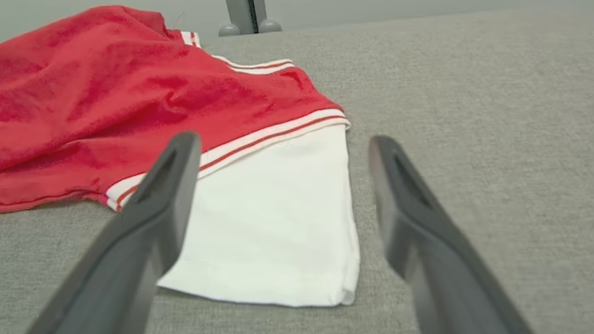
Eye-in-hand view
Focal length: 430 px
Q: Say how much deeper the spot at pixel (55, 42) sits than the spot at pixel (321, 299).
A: 107 mm
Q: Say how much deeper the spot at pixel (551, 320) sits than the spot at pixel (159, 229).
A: 109 mm
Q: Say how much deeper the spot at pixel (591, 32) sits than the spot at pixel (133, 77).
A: 56 mm
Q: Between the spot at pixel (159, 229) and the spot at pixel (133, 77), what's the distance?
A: 252 mm
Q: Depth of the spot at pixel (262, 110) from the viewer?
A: 285 mm
